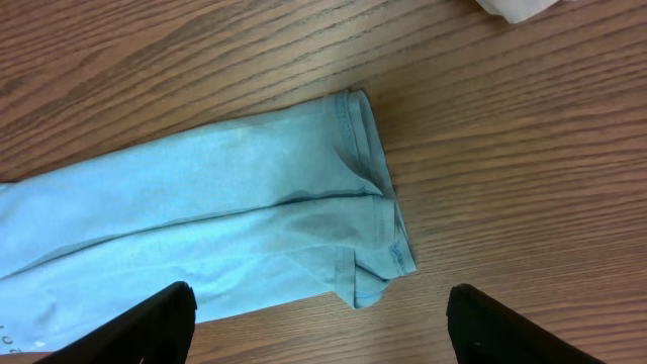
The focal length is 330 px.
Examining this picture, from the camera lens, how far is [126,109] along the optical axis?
250 millimetres

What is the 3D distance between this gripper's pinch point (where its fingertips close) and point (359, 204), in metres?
0.158

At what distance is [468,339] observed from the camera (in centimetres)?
8.3

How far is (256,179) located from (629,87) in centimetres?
26.0

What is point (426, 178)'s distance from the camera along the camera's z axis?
244 mm

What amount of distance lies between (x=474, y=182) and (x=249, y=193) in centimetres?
17.3

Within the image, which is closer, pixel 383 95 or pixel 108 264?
pixel 383 95

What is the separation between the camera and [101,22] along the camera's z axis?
0.229 metres

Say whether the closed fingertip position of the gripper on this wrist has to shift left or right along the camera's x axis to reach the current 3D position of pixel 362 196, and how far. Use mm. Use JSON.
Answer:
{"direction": "right", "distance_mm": 32}

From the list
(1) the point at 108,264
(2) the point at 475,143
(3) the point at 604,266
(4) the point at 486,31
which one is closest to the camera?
(4) the point at 486,31

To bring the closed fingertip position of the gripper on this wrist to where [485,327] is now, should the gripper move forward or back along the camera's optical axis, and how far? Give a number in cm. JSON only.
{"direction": "back", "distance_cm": 2.1}

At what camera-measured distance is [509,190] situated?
241 mm

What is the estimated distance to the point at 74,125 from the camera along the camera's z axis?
10.20 inches

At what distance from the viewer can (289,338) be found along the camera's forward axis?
313 mm

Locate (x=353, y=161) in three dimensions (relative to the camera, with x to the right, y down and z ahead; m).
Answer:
(0.024, -0.014, 0.241)

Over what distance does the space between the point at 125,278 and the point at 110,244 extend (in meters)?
0.038

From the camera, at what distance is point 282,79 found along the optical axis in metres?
0.230

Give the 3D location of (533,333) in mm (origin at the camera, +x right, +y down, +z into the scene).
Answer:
(41, 30, 63)

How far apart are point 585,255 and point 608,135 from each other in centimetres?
9.4

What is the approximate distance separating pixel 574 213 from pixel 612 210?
25 mm

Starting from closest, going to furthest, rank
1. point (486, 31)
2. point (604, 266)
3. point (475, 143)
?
point (486, 31)
point (475, 143)
point (604, 266)

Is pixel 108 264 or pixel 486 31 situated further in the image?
pixel 108 264

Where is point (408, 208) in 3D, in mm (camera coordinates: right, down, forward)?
(68, 22, 254)

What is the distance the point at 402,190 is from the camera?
250mm

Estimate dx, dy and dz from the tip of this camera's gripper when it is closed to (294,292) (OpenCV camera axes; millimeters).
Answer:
(-23, 65, 197)

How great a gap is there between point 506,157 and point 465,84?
61 mm

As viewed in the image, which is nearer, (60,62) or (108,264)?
(60,62)
